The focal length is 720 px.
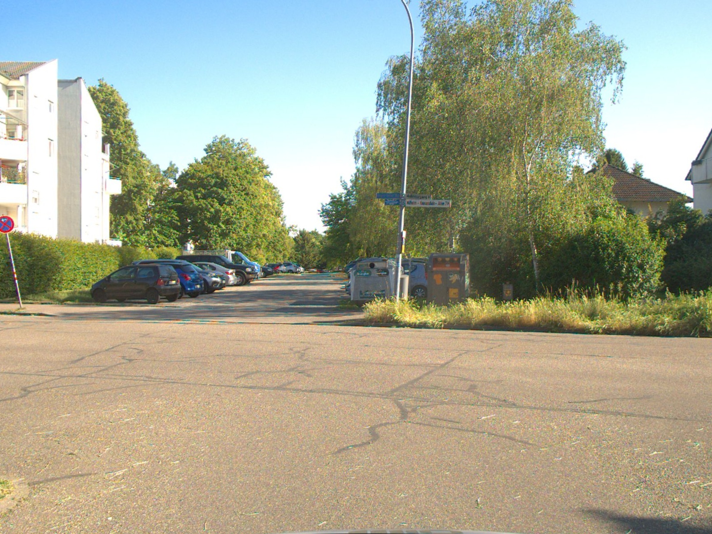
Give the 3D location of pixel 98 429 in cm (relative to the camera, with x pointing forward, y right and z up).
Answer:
(673, -239, -144)

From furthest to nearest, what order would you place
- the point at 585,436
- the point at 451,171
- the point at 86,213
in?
the point at 86,213, the point at 451,171, the point at 585,436

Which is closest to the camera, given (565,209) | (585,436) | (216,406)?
(585,436)

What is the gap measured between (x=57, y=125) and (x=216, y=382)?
5149cm

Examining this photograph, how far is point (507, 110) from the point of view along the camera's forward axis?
23.2 m

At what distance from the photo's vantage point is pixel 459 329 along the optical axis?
18.6 metres

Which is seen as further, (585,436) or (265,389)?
(265,389)

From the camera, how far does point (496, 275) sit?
1090 inches

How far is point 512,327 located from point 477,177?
26.8 feet

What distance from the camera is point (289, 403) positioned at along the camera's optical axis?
26.3 feet

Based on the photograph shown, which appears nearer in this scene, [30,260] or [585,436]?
[585,436]

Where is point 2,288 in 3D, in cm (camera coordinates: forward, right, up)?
(2980, -1454, -85)

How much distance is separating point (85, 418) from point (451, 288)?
1661cm

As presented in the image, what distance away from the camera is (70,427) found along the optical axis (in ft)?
22.5

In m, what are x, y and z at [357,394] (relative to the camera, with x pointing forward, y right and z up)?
(8.65, 0.02, -1.45)

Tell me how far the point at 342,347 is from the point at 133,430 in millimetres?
6999

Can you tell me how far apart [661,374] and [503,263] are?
58.6ft

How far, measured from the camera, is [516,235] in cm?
2443

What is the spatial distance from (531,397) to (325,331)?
9.73m

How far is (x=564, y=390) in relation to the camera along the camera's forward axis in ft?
28.7

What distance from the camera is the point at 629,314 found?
712 inches

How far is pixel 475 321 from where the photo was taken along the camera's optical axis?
18856 millimetres

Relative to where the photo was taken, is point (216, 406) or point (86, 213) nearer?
point (216, 406)
